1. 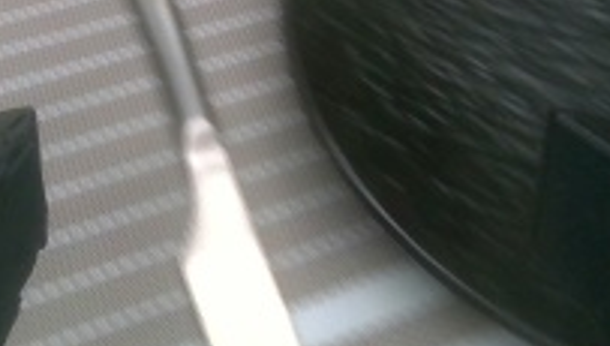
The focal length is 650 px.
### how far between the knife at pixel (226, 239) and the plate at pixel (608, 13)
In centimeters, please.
13.2 cm.

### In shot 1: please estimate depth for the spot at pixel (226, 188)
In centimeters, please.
17.7 cm.

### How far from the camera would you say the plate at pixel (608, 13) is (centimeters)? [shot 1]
20.3 cm.

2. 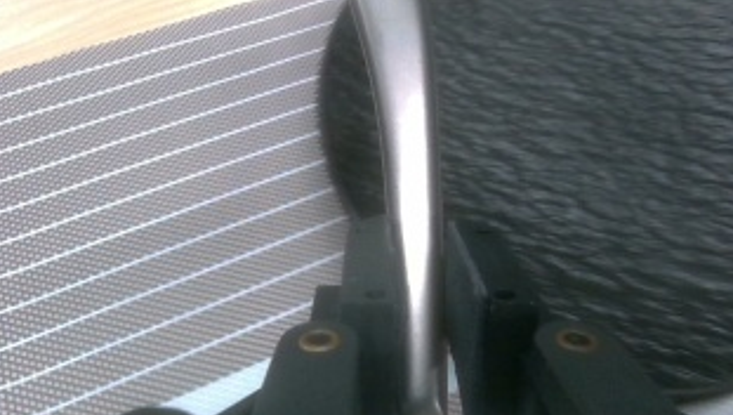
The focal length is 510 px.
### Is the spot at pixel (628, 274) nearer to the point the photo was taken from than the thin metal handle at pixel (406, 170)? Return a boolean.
False

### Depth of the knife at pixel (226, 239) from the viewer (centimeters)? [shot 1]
17.1 cm.

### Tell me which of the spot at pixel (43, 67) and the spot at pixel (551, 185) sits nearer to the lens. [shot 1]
The spot at pixel (551, 185).

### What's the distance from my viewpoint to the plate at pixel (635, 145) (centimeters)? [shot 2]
18.9 cm.

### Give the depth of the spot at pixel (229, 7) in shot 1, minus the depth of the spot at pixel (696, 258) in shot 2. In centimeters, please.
3.2 cm.

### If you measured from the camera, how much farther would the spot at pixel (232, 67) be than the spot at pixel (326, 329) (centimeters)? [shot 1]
2.8 cm.

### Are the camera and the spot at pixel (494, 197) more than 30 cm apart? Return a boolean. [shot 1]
False

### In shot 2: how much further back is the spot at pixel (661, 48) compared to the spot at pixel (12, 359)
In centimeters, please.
4.2 cm.

